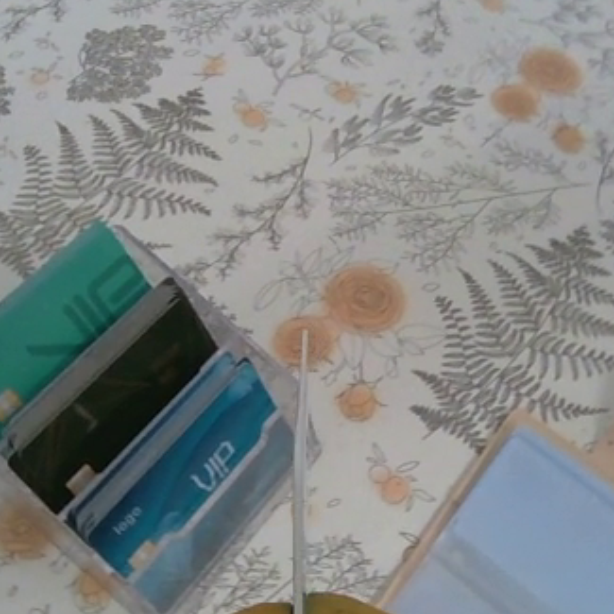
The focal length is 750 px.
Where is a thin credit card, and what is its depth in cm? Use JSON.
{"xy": [133, 371], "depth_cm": 28.2}
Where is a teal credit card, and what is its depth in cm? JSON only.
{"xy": [16, 350], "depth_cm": 27.4}
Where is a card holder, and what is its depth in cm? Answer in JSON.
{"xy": [159, 588], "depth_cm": 28.3}
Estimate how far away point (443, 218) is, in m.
0.40
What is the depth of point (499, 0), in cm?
49.1
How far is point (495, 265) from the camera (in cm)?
39.3
